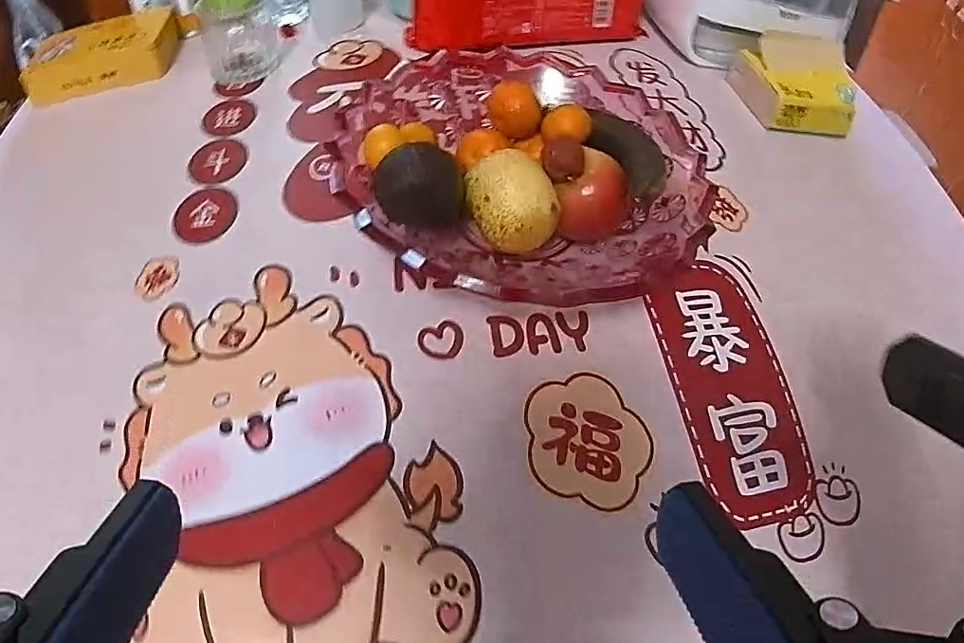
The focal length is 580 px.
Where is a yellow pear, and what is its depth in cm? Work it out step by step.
Location: (511, 200)
Opposite edges: (486, 155), (537, 249)
Apparent span = √((537 - 486)² + (249 - 155)²) = 107 px
True span ≈ 7.1 cm
Depth = focal length × true span / apparent span = 580 × 7.1 / 107 = 38.5 cm
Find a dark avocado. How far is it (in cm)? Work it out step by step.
Location: (416, 184)
Opposite edges: (372, 187), (463, 187)
Apparent span = 463 - 372 = 91 px
True span ≈ 5.9 cm
Depth = focal length × true span / apparent span = 580 × 5.9 / 91 = 37.6 cm
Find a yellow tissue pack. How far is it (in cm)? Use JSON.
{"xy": [795, 89], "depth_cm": 49.7}
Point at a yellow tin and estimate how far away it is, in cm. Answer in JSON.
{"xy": [103, 56], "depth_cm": 53.7}
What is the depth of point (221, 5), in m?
0.578
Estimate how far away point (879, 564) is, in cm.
27.4
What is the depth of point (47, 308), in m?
0.392
